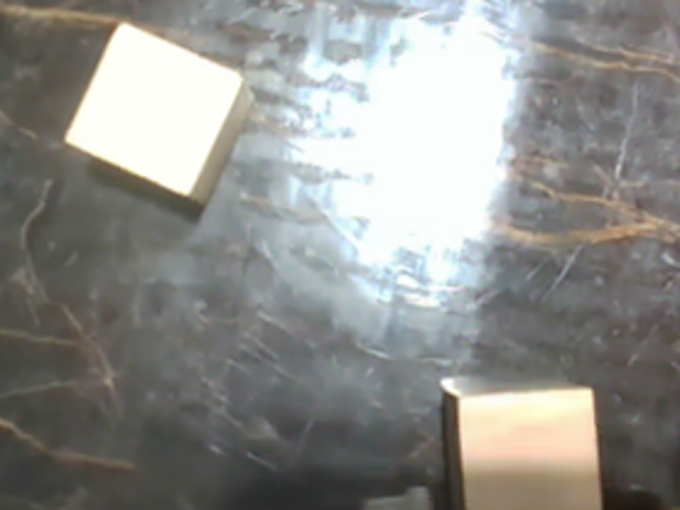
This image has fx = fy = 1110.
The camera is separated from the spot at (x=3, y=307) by 274 millimetres.
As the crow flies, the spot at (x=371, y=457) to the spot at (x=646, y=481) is 68 millimetres.
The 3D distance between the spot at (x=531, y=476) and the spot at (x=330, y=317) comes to 63 millimetres.
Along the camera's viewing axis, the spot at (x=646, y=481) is 270 millimetres out.
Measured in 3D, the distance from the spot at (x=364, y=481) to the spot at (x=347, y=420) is 15 millimetres.
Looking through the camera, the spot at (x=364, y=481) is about 271 millimetres away.
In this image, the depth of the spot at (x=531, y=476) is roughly 243 millimetres.
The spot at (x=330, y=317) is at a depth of 273 millimetres.
